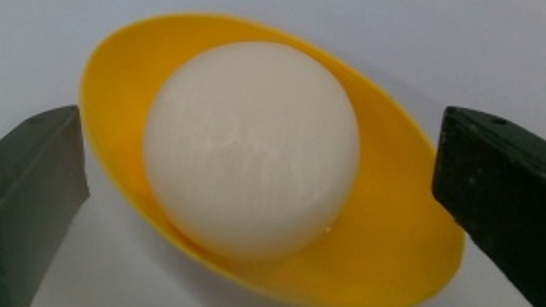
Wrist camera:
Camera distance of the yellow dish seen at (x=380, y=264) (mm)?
120
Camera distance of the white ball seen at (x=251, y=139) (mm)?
116
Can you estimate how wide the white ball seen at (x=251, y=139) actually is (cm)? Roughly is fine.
6
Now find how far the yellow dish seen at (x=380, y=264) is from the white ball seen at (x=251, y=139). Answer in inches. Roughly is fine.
2
